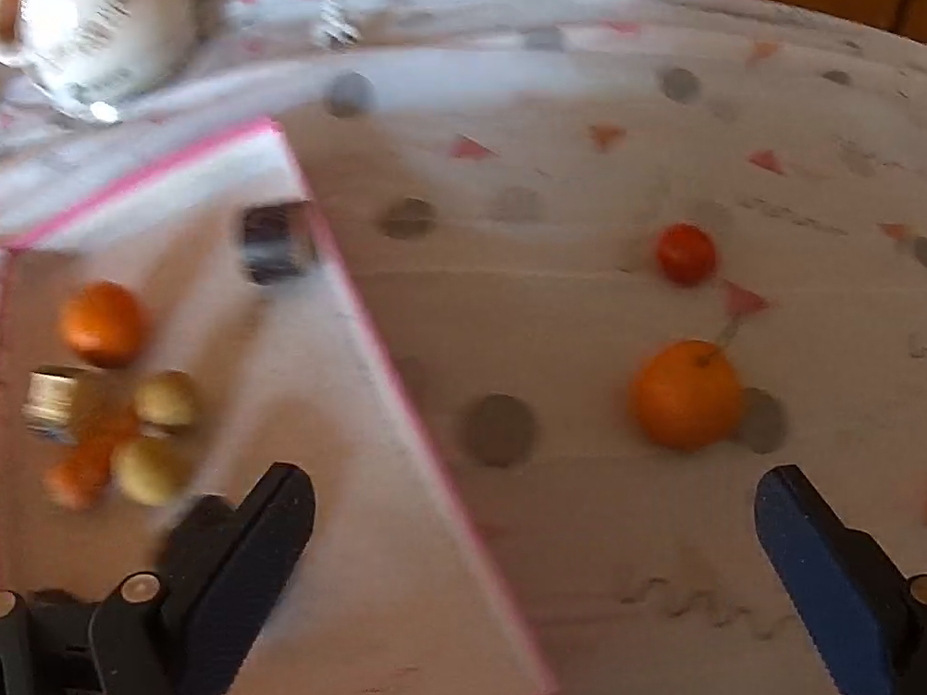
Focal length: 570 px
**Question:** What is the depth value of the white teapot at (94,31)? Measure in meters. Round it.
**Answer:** Roughly 0.29 meters from the viewpoint.

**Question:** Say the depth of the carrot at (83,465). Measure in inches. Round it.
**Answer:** The carrot at (83,465) sits about 6 inches away.

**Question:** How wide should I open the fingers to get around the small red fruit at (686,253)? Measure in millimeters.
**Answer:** The small red fruit at (686,253): about 30 millimeters.

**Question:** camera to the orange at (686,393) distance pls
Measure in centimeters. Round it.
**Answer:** 19 centimeters.

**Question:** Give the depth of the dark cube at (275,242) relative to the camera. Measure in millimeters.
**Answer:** It's 219 millimeters away.

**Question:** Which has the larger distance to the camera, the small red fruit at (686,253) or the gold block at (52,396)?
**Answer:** My answer is the small red fruit.

